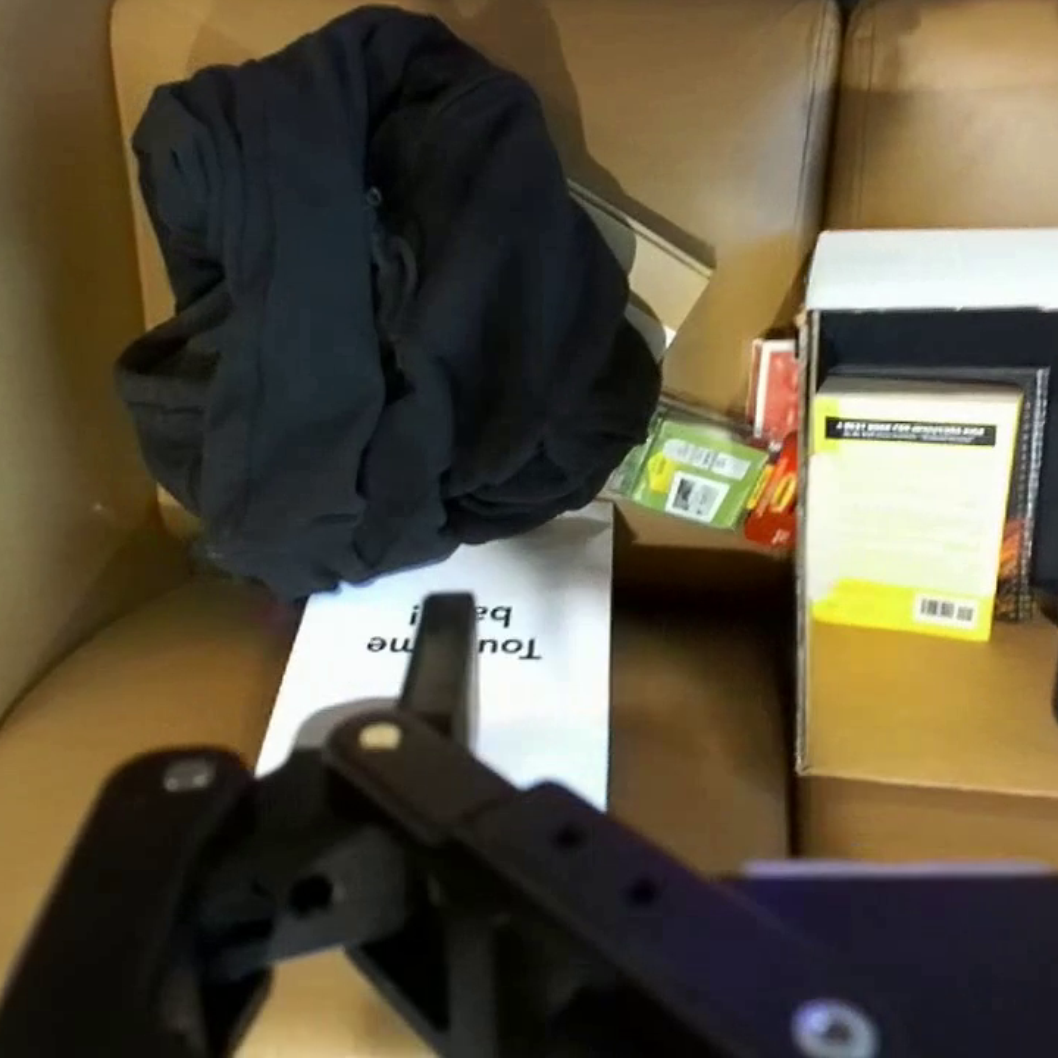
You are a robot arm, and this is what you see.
Question: If the robot shifts sideways to the camera's left, does it go toward or away from the yellow book?
(A) away from
(B) toward
Answer: (A)

Question: Swinging the camera right or left: which one points it more away from the yellow book?
(A) left
(B) right
Answer: (A)

Question: At the same range, which of the yellow book or the dark cloth @ (388, 387) would return more points to a depth camera?
(A) the dark cloth
(B) the yellow book
Answer: (A)

Question: If you could just squeeze the yellow book through an opening, would the dark cloth @ (388, 387) make it through that same opening?
(A) yes
(B) no
Answer: (B)

